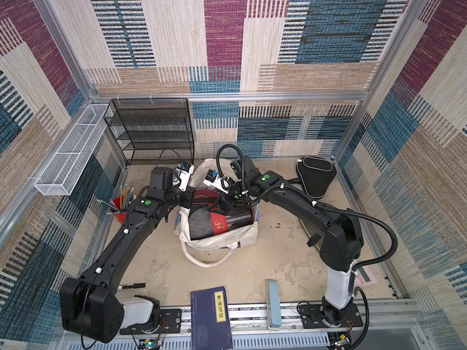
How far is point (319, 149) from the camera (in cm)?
123.5
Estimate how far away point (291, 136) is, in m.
1.168
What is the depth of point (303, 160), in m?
1.163
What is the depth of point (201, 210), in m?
0.865
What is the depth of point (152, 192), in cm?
60.4
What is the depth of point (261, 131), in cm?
113.4
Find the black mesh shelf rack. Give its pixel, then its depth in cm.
(143, 130), 111.5 cm
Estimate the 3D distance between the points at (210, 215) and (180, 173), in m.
0.246
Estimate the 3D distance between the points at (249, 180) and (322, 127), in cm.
68.4
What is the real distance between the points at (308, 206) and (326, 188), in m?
0.594
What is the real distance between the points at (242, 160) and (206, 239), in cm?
31.4
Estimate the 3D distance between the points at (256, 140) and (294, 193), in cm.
65.3
